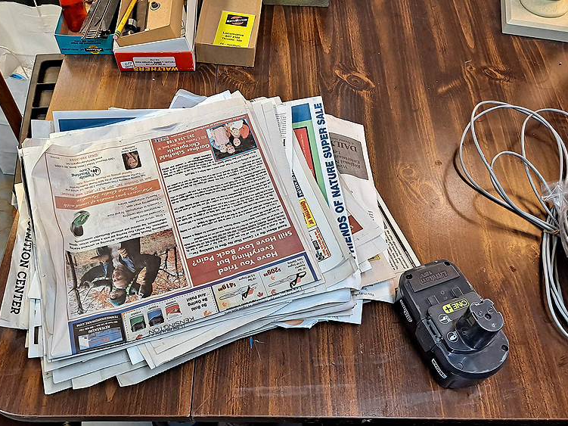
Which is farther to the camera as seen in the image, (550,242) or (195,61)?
(195,61)

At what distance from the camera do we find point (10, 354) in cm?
54

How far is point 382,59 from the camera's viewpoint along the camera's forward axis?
851 mm

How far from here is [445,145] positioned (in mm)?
749

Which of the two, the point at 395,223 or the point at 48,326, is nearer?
the point at 48,326

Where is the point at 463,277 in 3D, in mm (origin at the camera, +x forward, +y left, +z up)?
(582, -207, -74)

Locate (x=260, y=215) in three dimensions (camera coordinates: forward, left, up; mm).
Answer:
(604, 29, -3)

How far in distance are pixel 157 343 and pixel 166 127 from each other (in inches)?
11.5

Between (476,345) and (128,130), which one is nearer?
(476,345)

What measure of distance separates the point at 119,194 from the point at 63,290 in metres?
0.13

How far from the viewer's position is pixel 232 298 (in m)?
0.55

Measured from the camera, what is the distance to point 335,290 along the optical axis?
22.2 inches

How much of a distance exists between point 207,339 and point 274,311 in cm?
8

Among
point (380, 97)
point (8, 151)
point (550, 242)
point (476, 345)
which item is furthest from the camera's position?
point (8, 151)

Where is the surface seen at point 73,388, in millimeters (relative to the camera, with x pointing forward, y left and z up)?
(515, 220, -184)

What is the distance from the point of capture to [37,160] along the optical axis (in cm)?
62

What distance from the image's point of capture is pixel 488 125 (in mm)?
771

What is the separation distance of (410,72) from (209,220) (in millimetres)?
455

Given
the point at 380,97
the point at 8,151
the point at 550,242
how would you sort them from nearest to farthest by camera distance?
the point at 550,242
the point at 380,97
the point at 8,151

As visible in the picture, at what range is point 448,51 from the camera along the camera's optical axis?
869 mm

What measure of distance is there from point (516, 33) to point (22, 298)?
2.91ft

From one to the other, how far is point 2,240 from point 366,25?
116 centimetres

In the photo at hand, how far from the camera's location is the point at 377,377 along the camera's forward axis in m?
0.54
